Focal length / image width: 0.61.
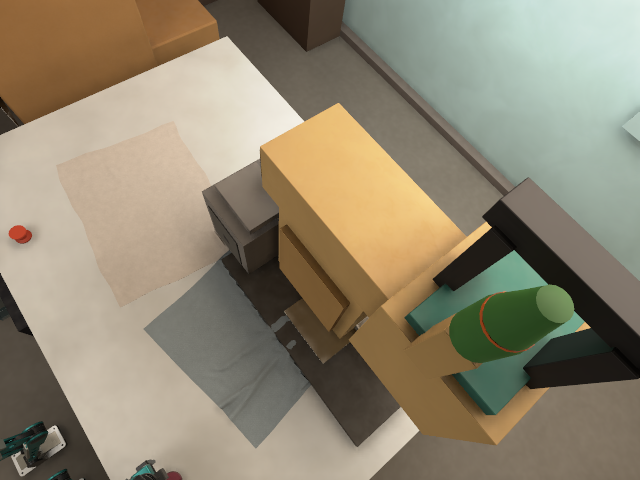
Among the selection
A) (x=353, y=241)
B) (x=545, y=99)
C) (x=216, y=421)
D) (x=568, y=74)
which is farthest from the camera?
(x=545, y=99)

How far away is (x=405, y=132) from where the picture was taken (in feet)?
9.217

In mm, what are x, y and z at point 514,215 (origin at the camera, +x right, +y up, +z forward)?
(242, 30, 494)

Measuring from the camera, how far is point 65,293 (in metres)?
1.413

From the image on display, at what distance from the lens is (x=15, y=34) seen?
1.578 m

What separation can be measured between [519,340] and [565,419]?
2240 mm

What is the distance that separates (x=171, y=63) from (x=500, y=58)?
1.758m

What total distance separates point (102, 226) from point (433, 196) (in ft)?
6.357

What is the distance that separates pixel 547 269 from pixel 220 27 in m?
3.211

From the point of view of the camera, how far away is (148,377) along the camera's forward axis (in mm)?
1331

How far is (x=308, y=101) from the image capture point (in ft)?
9.301

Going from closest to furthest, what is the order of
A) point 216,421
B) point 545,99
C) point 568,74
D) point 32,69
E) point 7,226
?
point 216,421, point 7,226, point 32,69, point 568,74, point 545,99

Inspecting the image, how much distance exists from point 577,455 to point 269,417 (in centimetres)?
176.8

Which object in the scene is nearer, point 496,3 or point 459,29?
point 496,3

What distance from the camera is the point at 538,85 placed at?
2.138 m

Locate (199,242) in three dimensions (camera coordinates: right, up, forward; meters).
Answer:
(-0.466, -0.010, 1.538)

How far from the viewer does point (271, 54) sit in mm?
2980

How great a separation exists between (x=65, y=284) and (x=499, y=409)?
1.443 meters

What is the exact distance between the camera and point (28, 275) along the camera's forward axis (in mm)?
1426

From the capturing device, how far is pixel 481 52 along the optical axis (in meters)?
2.301

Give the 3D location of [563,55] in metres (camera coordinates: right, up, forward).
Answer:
(1.197, 0.907, 1.955)

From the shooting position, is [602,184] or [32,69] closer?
[32,69]
